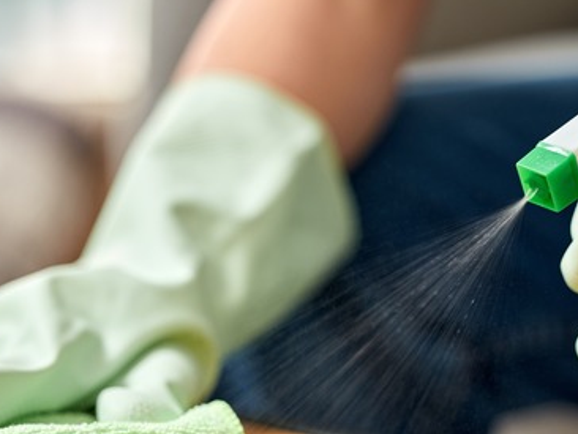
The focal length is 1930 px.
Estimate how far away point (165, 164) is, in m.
0.99
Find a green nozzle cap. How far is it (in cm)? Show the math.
Pixel: (550, 177)
Edge pixels: (528, 153), (574, 201)
Apparent size = √((574 - 528)² + (201 - 153)²) = 66 px
Physical size ≈ 2.3 cm
Distance = focal length · physical size / apparent size = 1930 · 2.3 / 66 = 67.3 cm
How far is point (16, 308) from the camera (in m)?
0.88
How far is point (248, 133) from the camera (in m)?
1.02
